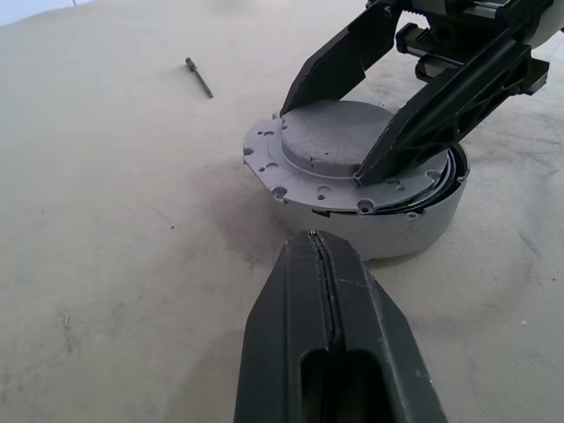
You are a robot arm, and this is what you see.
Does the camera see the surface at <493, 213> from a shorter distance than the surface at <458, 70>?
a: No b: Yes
a
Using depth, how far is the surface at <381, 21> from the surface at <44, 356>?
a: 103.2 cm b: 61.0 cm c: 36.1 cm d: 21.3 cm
d
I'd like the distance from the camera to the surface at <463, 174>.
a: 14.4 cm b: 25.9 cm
a
